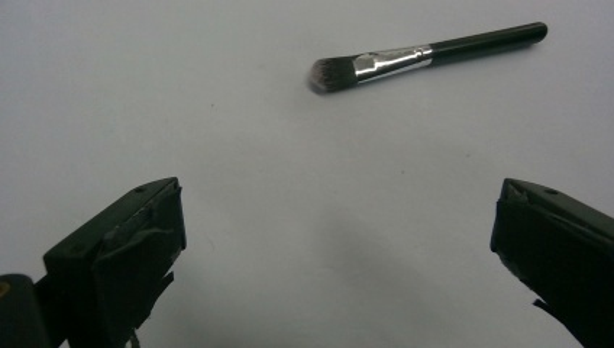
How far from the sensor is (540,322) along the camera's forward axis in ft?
0.454

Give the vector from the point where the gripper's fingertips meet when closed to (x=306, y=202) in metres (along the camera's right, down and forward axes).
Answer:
(-0.009, 0.008, 0.047)

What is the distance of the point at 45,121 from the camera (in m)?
0.178

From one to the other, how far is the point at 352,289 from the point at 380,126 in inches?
3.39

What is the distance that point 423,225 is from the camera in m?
0.154

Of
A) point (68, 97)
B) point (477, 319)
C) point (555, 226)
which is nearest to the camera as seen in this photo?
point (555, 226)

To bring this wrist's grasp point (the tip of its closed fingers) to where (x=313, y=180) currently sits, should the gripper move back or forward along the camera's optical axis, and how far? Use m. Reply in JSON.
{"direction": "forward", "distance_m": 0.050}

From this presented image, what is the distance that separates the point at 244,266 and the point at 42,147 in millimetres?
132

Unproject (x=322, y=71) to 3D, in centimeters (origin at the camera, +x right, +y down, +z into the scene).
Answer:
(0.9, -5.7, 17.7)

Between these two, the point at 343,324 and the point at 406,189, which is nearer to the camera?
the point at 343,324

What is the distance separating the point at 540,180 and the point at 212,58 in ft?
0.642

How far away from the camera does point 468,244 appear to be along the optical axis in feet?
0.494

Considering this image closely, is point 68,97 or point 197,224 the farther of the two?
point 68,97

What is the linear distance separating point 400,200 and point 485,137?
0.203ft

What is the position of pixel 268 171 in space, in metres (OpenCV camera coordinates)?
(-0.020, -0.001, 0.165)

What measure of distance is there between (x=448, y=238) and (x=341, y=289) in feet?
0.188

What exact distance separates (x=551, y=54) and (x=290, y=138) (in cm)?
16.7

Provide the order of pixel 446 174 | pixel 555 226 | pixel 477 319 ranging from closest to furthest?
1. pixel 555 226
2. pixel 477 319
3. pixel 446 174

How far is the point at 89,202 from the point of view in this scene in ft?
0.527

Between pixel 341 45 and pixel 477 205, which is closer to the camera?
pixel 477 205

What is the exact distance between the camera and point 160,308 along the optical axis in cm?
14.2

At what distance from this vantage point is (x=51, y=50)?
196mm

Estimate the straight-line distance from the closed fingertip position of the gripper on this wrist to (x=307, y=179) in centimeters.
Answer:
5.2

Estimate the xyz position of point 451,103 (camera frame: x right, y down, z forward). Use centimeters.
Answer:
(8.2, -4.0, 17.8)

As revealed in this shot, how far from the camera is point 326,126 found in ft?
0.570

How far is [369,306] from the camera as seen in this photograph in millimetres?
141

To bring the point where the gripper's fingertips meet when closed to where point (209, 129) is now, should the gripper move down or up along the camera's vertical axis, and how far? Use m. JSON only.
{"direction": "up", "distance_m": 0.031}
